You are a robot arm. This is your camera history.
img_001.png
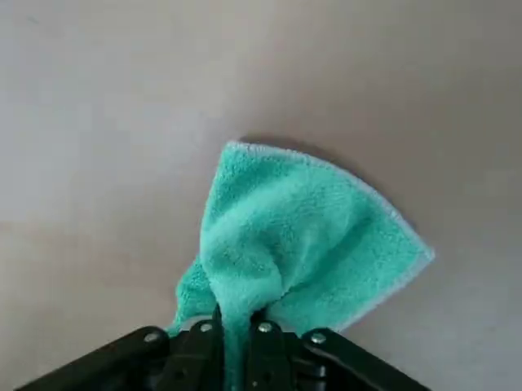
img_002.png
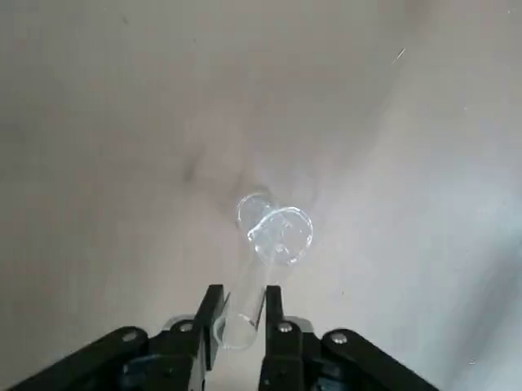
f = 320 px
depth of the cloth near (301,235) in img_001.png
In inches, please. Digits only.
5.2

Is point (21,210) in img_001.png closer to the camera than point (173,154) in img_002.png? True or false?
True.

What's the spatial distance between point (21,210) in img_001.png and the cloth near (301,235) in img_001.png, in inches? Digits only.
6.4

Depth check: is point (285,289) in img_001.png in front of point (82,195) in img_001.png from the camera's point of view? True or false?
True.

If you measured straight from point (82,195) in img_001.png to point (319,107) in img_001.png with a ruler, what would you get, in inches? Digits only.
5.2

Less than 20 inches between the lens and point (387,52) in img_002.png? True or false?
True.

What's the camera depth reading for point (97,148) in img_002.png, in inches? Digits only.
9.0

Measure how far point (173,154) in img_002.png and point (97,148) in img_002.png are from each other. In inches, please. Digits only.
2.1

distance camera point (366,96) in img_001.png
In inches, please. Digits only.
5.4

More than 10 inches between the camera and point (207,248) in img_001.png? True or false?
False.

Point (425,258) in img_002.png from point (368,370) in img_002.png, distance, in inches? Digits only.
13.9

